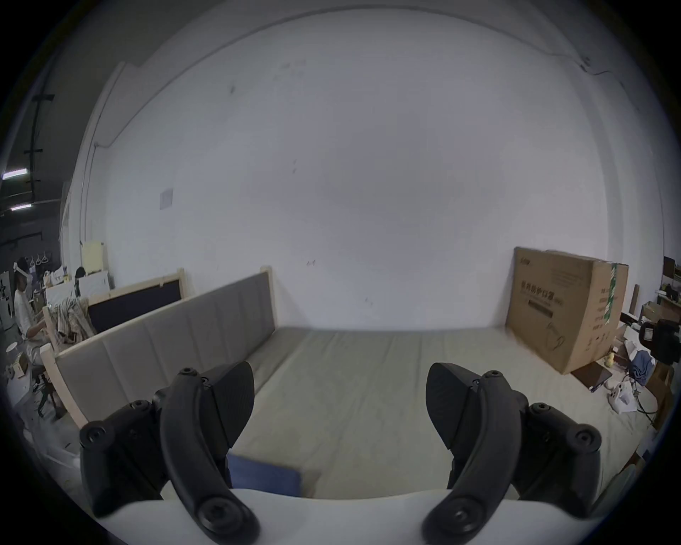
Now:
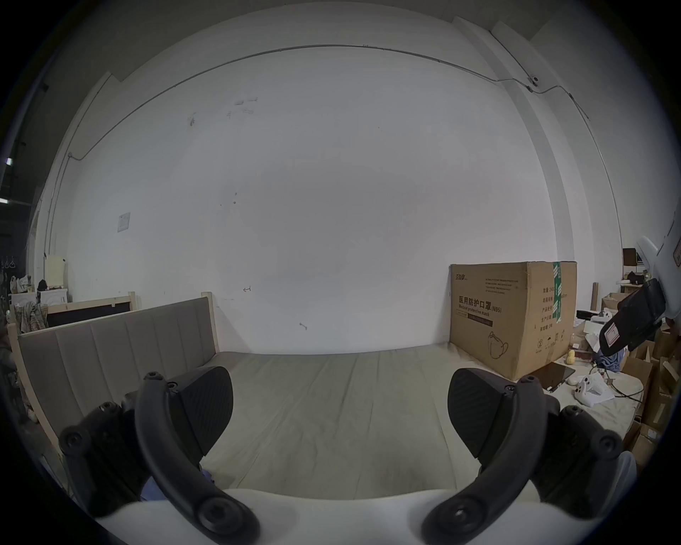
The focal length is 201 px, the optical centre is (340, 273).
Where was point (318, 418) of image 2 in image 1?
[395, 402]
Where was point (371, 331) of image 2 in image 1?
[435, 310]
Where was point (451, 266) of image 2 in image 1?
[516, 249]
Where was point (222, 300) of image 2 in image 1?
[282, 273]
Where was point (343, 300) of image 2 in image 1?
[411, 277]
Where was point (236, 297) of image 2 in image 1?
[298, 271]
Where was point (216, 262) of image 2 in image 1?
[276, 235]
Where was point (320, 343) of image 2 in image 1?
[384, 319]
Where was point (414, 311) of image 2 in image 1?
[478, 292]
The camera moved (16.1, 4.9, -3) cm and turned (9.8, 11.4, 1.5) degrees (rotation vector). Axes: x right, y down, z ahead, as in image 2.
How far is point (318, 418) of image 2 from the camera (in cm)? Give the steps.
Match in image 1: (395, 402)
Lens distortion: too large to triangulate
Depth by eye ~ 54.2 cm
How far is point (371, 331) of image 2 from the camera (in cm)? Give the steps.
Match in image 1: (435, 310)
Lens distortion: too large to triangulate
Depth by eye ~ 115.0 cm
